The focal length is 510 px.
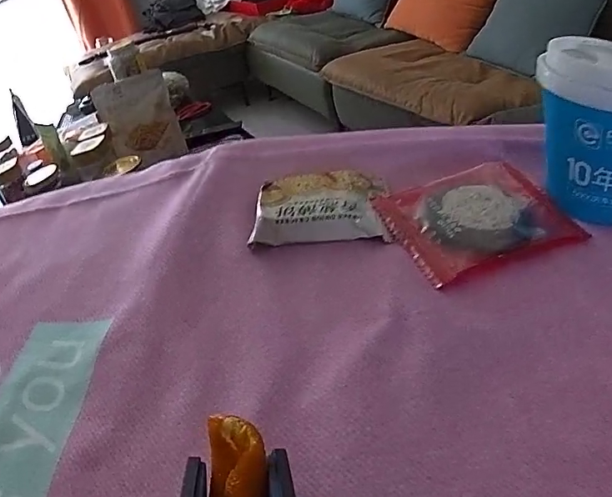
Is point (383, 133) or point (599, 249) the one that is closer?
point (599, 249)

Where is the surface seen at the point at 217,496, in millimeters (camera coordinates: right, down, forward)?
(-18, 53, 100)

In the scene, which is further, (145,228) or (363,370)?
(145,228)

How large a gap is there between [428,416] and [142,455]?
0.093 m

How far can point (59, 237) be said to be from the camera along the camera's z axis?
278mm

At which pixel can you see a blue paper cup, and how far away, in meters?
[597,133], 0.189 meters

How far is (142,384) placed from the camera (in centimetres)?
17.6

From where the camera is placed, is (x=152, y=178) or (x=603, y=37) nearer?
(x=152, y=178)

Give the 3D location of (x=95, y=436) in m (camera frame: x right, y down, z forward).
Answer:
(-0.073, 0.064, 0.159)

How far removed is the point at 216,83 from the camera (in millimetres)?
2262

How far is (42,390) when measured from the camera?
0.180 meters

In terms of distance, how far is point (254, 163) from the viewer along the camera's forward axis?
0.280 metres

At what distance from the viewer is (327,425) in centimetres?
15.1

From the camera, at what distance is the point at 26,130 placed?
4.589ft

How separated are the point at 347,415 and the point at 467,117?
3.378 feet

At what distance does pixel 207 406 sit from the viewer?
6.45 inches

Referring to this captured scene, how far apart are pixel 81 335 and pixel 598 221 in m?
0.239

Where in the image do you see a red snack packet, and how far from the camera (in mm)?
[474,220], 216 mm

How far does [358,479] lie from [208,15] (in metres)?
2.813

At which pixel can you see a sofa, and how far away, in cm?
[433, 77], 127.0 cm

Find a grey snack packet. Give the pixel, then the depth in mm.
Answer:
[316,208], 228 mm
